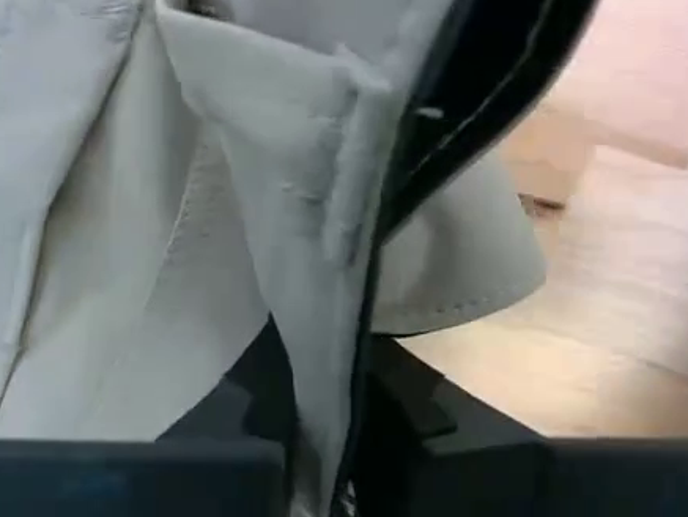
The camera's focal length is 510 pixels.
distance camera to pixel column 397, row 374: 77 mm
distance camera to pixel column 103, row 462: 32 mm
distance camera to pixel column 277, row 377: 74 mm
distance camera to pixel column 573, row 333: 140 mm
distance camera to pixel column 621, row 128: 126 mm
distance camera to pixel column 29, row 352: 141 mm
